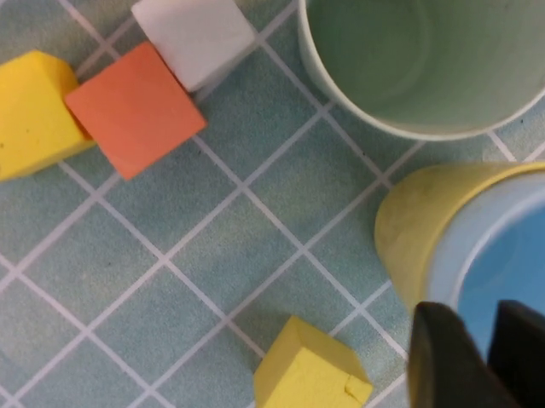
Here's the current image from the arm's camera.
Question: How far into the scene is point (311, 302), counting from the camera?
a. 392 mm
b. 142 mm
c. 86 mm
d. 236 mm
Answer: d

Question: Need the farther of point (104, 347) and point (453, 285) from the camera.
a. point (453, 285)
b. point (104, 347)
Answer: b

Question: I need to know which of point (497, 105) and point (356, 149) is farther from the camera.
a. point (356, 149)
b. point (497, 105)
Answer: a

